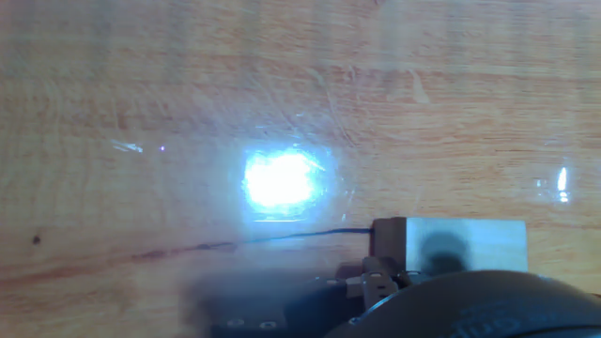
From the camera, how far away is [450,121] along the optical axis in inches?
10.66

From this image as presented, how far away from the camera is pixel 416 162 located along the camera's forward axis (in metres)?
0.264

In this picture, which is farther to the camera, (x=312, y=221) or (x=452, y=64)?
(x=452, y=64)

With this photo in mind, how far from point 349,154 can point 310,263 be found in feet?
0.229

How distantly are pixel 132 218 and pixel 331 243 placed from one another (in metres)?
0.114

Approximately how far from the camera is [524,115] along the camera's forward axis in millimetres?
277

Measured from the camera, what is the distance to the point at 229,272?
243mm

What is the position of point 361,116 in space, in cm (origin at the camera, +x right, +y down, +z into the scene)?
(3.4, -3.4, 26.5)

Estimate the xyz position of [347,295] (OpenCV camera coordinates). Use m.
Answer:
(0.013, 0.040, 0.137)

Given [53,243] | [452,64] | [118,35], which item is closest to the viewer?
[53,243]

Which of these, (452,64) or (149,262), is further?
(452,64)

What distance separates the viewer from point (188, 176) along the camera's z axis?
24.8 cm

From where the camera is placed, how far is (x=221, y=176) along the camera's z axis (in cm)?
25.0

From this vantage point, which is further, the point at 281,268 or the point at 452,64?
the point at 452,64

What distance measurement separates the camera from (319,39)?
0.269 meters

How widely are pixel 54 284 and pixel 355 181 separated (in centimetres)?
17.7

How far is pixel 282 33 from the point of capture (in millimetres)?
266

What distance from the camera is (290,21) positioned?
268 millimetres

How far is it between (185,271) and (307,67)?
14.2 cm

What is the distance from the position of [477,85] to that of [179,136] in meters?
0.191

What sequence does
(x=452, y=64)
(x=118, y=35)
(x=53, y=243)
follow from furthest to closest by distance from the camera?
(x=452, y=64) → (x=118, y=35) → (x=53, y=243)

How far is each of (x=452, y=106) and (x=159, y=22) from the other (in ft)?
0.622

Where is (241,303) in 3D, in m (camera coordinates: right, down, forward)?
(-0.037, 0.075, 0.241)
